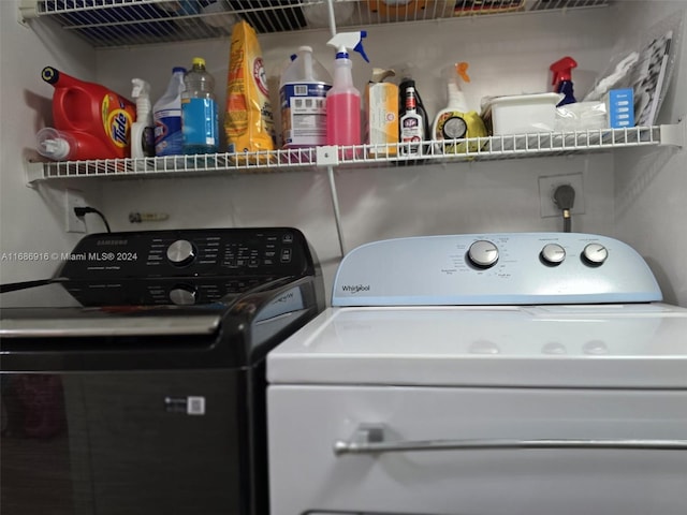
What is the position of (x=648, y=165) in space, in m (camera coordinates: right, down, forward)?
(0.74, -0.22, 1.10)

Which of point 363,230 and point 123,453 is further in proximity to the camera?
point 363,230

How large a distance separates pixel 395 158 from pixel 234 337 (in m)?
0.65

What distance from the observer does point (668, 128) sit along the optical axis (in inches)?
38.3

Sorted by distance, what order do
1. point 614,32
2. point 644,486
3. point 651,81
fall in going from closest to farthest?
point 644,486, point 651,81, point 614,32

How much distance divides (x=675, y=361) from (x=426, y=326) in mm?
353

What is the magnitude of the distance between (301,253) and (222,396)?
0.56m

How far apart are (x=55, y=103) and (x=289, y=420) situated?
105cm

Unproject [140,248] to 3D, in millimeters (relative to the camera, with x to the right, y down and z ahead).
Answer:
(-524, -24, 1177)

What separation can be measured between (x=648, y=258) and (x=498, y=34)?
735 millimetres

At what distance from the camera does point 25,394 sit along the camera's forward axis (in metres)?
0.64

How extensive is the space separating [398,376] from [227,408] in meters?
0.23

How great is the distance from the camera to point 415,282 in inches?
41.3

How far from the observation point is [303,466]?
60 cm

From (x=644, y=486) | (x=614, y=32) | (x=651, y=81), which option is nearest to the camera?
(x=644, y=486)

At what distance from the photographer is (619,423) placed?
1.88 ft

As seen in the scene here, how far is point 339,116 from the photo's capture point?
1.08 m

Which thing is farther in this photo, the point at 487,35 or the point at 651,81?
the point at 487,35

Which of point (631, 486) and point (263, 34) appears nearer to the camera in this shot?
point (631, 486)

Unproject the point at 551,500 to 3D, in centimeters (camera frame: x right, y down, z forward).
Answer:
(27, 31, 58)

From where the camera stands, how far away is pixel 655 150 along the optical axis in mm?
1068

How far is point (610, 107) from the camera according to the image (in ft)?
3.43

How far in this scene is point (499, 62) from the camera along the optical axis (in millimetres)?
1312
